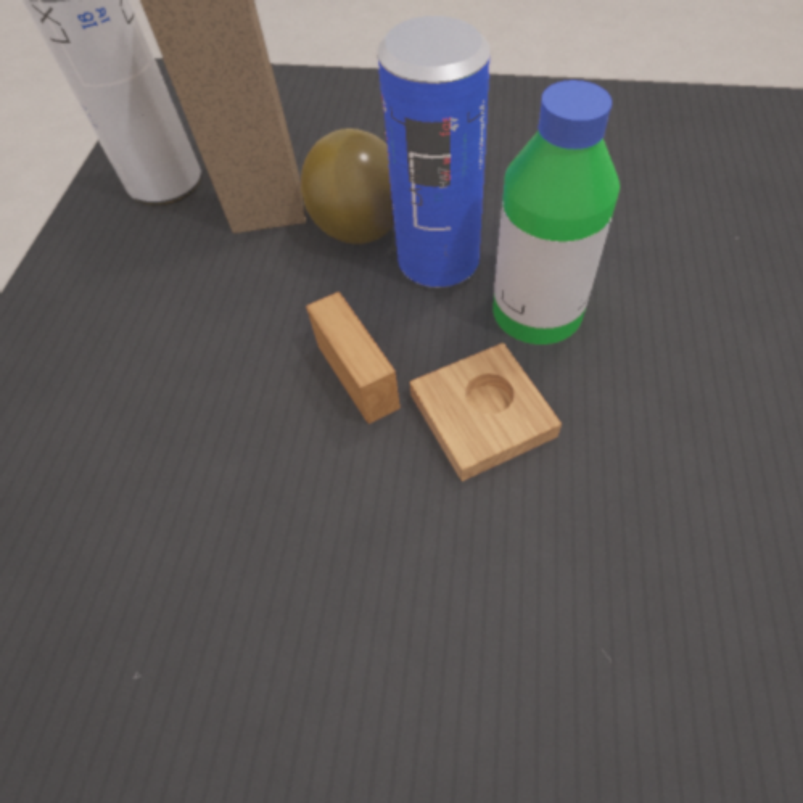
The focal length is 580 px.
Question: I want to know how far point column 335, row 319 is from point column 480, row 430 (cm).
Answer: 9.9

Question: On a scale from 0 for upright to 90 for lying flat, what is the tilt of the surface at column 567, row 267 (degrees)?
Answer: 0

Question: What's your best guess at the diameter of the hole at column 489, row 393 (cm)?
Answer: 2.7

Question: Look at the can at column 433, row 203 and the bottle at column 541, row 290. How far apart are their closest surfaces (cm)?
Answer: 2.0

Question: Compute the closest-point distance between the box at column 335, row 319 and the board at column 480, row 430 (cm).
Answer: 1.0

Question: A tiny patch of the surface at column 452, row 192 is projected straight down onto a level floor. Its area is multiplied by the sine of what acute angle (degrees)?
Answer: 0

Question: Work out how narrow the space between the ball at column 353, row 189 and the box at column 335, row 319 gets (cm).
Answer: 5.9

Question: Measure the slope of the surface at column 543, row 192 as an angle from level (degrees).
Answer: 59

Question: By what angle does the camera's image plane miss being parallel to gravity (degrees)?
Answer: 55

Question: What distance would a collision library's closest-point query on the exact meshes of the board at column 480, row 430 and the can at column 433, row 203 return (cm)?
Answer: 6.1

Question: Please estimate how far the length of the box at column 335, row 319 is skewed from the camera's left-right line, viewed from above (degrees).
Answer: 61

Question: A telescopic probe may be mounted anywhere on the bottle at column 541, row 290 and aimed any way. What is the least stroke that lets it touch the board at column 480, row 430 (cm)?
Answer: 1.7

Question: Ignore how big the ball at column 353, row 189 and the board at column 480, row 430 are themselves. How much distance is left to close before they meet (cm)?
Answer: 10.8

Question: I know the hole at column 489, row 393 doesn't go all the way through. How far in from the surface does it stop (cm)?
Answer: 1.2

